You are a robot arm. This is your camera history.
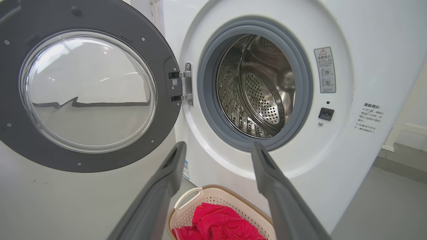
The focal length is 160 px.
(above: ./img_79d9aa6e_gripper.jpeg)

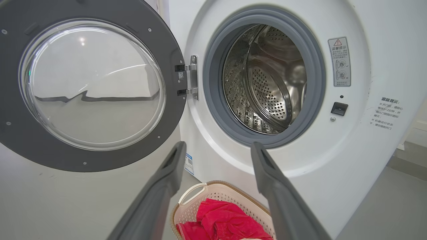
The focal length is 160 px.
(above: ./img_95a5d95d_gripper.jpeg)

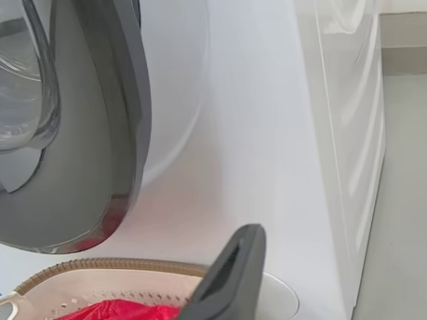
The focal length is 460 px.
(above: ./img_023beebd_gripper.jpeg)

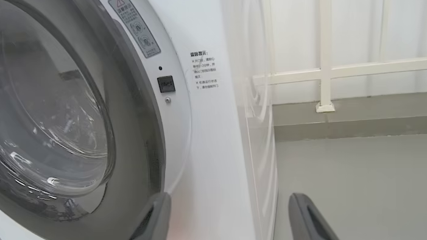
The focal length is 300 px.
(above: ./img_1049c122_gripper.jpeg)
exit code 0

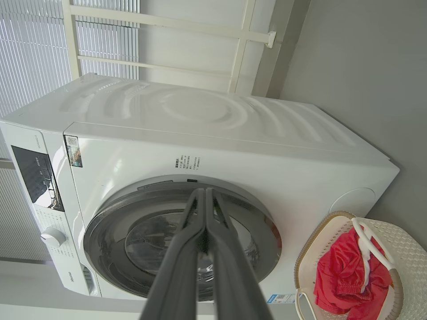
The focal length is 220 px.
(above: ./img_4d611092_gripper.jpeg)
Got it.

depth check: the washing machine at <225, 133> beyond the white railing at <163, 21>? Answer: nope
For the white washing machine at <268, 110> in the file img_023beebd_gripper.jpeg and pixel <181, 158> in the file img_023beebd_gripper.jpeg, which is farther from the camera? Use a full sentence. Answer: Ranking the white washing machine at <268, 110> in the file img_023beebd_gripper.jpeg and pixel <181, 158> in the file img_023beebd_gripper.jpeg by depth, the farther comes out as pixel <181, 158> in the file img_023beebd_gripper.jpeg.
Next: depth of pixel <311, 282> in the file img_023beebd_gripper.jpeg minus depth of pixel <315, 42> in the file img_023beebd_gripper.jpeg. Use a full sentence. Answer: Subtracting the depth of pixel <315, 42> in the file img_023beebd_gripper.jpeg from that of pixel <311, 282> in the file img_023beebd_gripper.jpeg gives 11.8 centimeters.
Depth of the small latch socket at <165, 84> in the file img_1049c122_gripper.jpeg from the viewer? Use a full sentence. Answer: The camera's distance to the small latch socket at <165, 84> in the file img_1049c122_gripper.jpeg comes out to 43.8 centimeters.
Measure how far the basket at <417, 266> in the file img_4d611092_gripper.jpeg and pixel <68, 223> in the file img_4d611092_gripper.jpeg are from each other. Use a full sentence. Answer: A straight line from the basket at <417, 266> in the file img_4d611092_gripper.jpeg to pixel <68, 223> in the file img_4d611092_gripper.jpeg would be 71.7 centimeters long.
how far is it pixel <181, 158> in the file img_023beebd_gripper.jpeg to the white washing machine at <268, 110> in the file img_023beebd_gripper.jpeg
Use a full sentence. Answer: In the real scene, pixel <181, 158> in the file img_023beebd_gripper.jpeg and the white washing machine at <268, 110> in the file img_023beebd_gripper.jpeg are separated by 11.0 centimeters, point to point.
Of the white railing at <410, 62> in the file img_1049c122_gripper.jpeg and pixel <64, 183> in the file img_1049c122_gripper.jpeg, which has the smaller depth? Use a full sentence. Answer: Of the white railing at <410, 62> in the file img_1049c122_gripper.jpeg and pixel <64, 183> in the file img_1049c122_gripper.jpeg, the lower depth value goes to pixel <64, 183> in the file img_1049c122_gripper.jpeg.
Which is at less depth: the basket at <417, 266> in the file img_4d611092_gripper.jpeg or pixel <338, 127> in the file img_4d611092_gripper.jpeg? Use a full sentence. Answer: Comparing the basket at <417, 266> in the file img_4d611092_gripper.jpeg with pixel <338, 127> in the file img_4d611092_gripper.jpeg, the nearer to the camera is the basket at <417, 266> in the file img_4d611092_gripper.jpeg.
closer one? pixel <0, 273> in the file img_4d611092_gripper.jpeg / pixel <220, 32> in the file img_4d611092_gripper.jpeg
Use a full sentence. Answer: Checking pixel <0, 273> in the file img_4d611092_gripper.jpeg against pixel <220, 32> in the file img_4d611092_gripper.jpeg, the one with less depth is pixel <220, 32> in the file img_4d611092_gripper.jpeg.
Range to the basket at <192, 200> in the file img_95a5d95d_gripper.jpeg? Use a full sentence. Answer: The basket at <192, 200> in the file img_95a5d95d_gripper.jpeg is at a depth of 53.3 centimeters.
